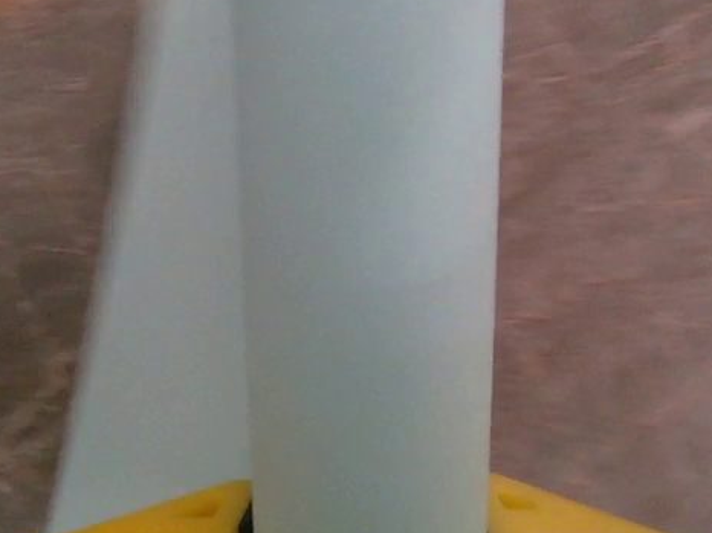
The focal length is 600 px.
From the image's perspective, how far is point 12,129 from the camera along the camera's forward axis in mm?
112

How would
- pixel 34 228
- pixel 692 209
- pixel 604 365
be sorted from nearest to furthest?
pixel 34 228
pixel 604 365
pixel 692 209

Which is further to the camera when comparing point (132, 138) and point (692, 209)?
point (692, 209)

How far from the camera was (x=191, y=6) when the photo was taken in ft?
0.416

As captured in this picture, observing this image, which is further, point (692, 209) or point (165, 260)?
point (692, 209)

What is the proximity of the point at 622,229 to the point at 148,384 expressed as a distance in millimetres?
150

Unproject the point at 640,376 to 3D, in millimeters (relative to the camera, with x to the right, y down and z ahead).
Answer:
(94, 36, 197)

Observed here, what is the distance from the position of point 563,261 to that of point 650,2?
3.68 inches

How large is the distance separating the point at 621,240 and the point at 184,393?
0.142 metres

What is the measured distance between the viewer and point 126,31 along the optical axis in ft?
0.398

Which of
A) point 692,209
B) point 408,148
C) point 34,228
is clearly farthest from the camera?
point 692,209

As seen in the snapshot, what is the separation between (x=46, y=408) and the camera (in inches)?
4.50

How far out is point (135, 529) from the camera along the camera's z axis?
7.3cm

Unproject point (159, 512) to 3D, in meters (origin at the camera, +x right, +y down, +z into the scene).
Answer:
(-0.026, 0.032, 0.077)

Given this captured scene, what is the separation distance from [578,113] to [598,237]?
3.8cm

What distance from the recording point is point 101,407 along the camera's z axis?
0.118m

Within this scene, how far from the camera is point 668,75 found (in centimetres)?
20.3

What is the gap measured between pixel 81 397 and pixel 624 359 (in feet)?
0.525

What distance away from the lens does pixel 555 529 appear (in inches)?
2.76

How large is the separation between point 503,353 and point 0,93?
13.5cm

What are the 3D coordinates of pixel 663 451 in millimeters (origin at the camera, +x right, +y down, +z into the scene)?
(105, 63, 203)

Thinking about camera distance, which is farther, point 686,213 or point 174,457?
point 686,213

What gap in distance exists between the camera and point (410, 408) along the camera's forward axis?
5.7cm
